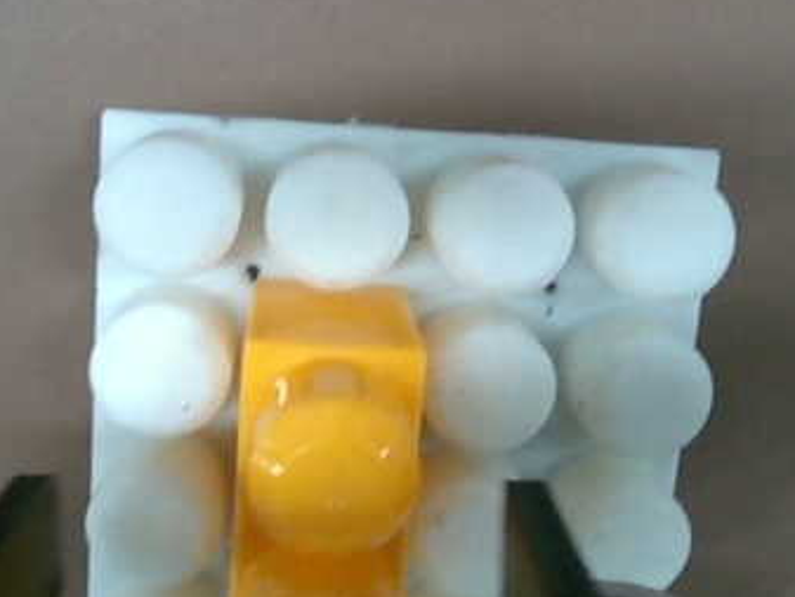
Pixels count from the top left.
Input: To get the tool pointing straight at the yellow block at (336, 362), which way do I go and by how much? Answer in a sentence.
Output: Lining the jaws up with the yellow block at (336, 362) requires a translation of 10 mm right and 30 mm up.
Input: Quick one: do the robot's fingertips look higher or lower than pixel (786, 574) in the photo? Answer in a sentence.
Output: The robot's fingertips are higher in the photo.
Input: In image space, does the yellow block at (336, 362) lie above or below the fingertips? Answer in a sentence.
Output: In the photo, the yellow block at (336, 362) is above the fingertips.
